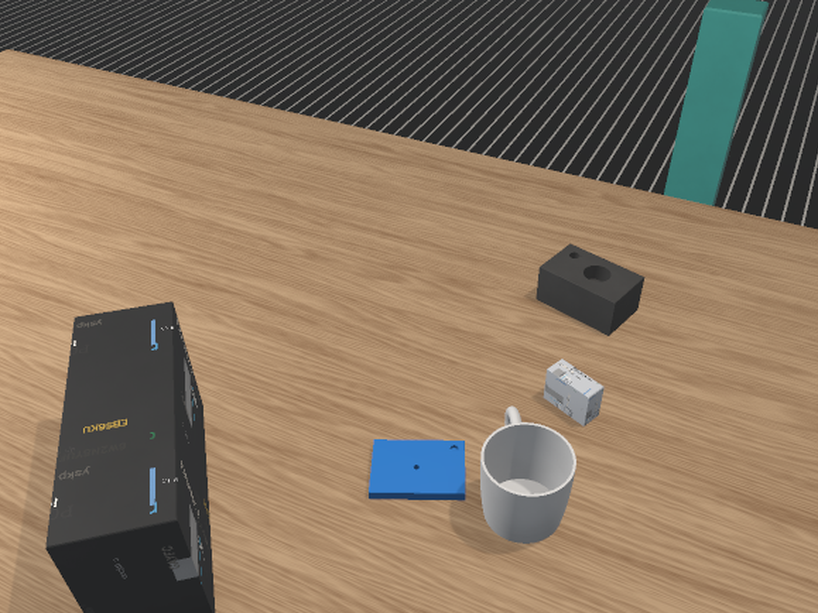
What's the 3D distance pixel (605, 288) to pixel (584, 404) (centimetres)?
16.3 centimeters
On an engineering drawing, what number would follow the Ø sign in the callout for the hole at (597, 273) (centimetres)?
3.1 centimeters
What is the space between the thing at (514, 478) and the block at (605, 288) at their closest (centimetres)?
19.5 centimeters
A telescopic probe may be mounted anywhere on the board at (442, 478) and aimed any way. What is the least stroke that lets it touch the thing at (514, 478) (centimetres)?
1.5 centimeters
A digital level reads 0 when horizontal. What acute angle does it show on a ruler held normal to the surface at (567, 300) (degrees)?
0 degrees
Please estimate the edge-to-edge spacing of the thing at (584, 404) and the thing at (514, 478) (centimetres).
6.8 centimeters
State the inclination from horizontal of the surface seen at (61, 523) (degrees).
0 degrees
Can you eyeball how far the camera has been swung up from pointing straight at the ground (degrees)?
51 degrees
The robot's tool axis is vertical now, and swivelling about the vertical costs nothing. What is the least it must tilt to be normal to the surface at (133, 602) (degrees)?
90 degrees
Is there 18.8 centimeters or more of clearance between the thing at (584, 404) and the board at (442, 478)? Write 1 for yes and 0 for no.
0
